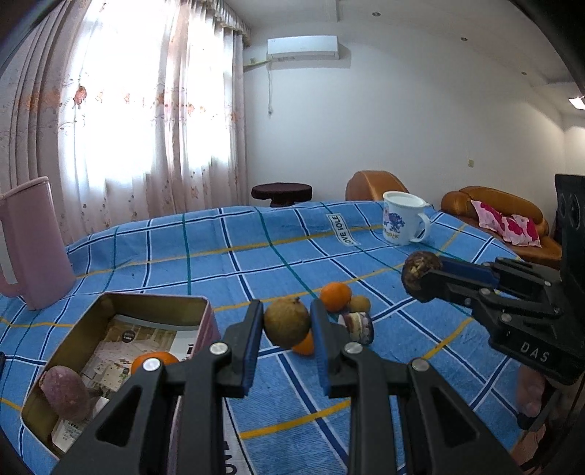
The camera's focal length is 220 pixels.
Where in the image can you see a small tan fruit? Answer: 359,303
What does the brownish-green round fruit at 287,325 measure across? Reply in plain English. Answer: Probably around 25 millimeters.
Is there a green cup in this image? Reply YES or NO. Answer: NO.
